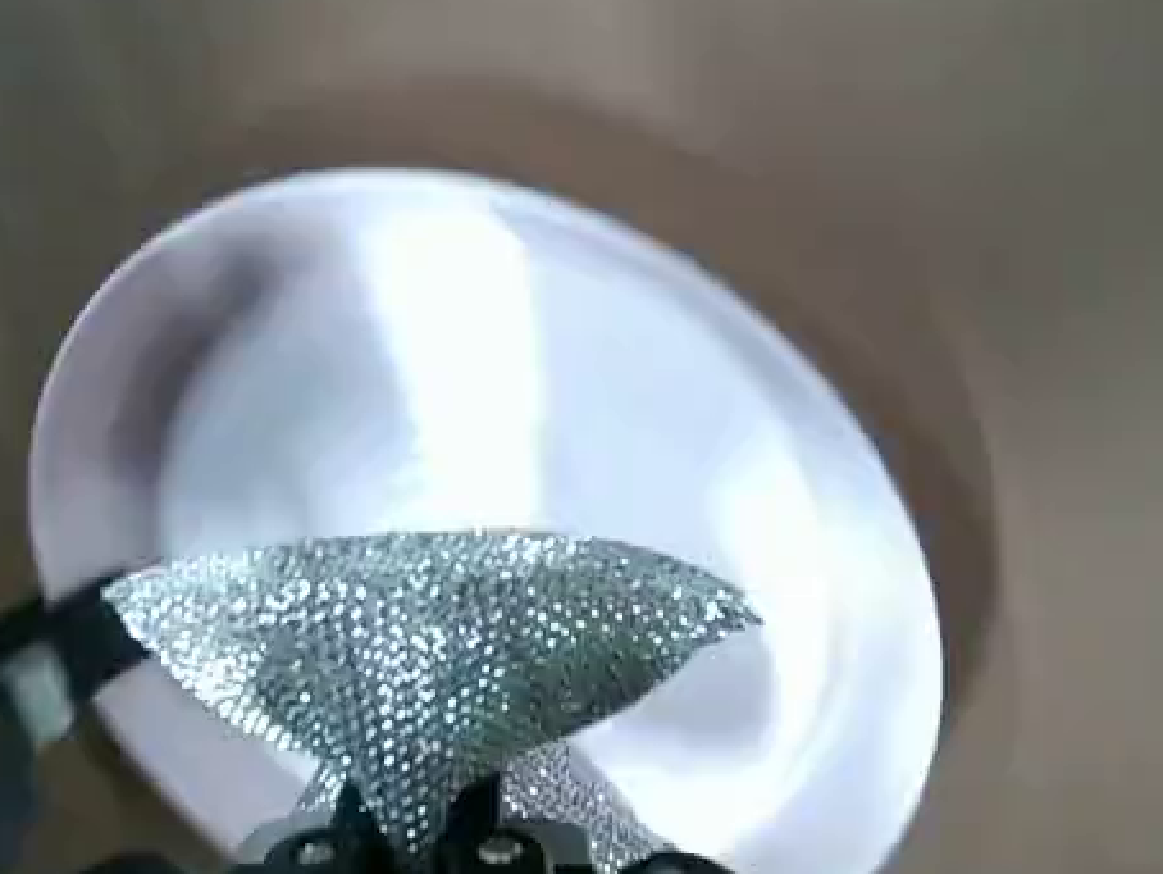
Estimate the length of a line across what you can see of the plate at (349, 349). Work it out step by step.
Real span ~ 18.1 cm
Edge pixels: (90, 304), (942, 664)
Span in the image = sqrt((942 - 90)**2 + (664 - 304)**2) = 925 px
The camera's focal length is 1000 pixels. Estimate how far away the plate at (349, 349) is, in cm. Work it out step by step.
Depth = focal length * real span / span in the image = 1000 * 18.1 / 925 = 19.6 cm
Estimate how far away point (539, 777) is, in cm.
13.8
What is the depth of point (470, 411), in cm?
19.9
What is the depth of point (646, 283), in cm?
17.6
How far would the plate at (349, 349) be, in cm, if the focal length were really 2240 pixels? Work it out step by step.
Depth = focal length * real span / span in the image = 2240 * 18.1 / 925 = 43.8 cm
